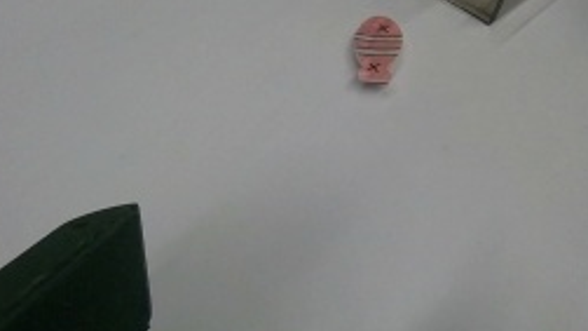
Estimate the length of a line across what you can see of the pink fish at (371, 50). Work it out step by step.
Real size ≈ 2.1 cm
Opposite edges: (354, 50), (399, 50)
Apparent size = 399 − 354 = 45 px
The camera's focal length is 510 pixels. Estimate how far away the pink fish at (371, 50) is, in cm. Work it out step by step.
Depth = focal length × real size ÷ apparent size = 510 × 2.1 ÷ 45 = 23.8 cm
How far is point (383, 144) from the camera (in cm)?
20.8
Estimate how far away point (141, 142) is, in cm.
19.3
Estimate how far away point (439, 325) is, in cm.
16.1
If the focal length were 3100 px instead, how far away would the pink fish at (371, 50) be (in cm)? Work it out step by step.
Depth = focal length × real size ÷ apparent size = 3100 × 2.1 ÷ 45 = 144.7 cm
